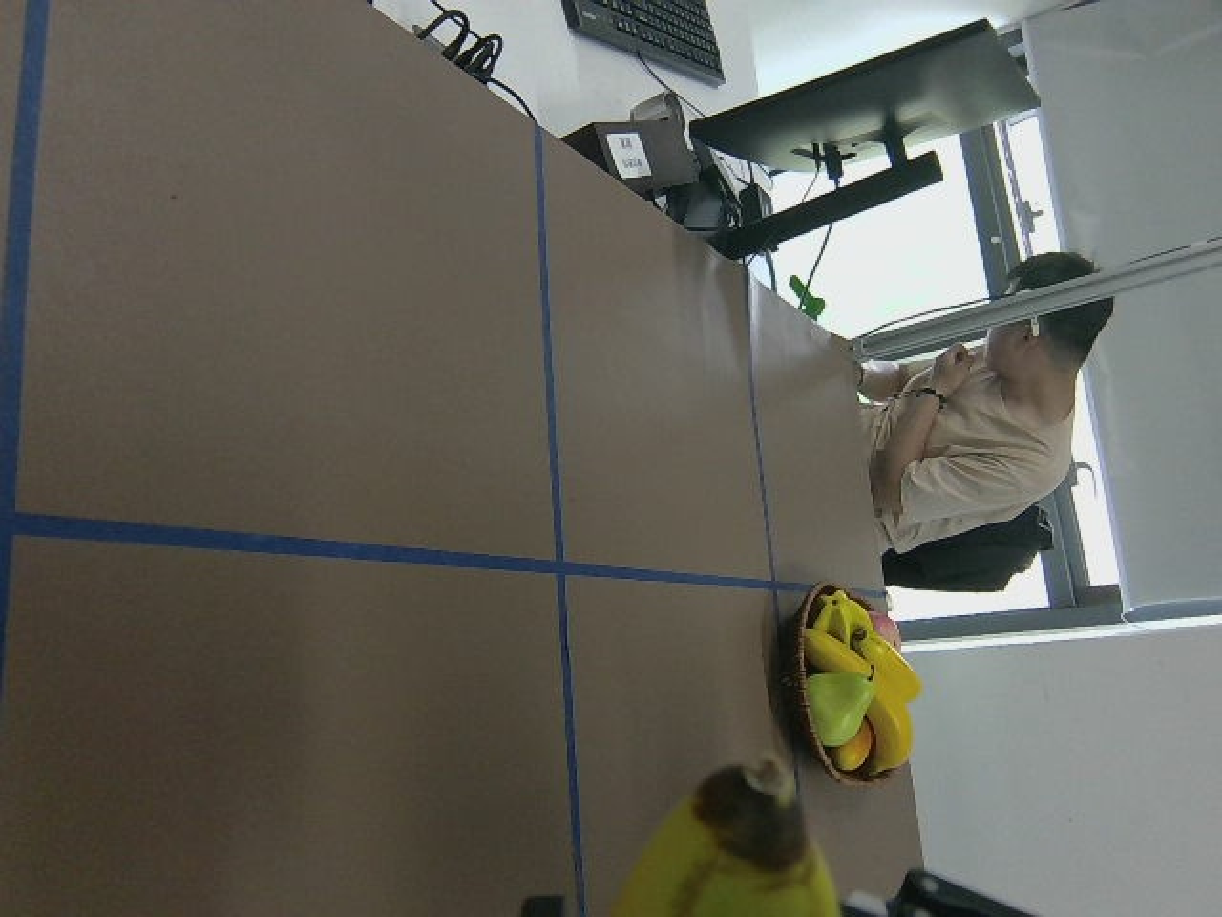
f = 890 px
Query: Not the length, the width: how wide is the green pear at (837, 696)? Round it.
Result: 6 cm wide.
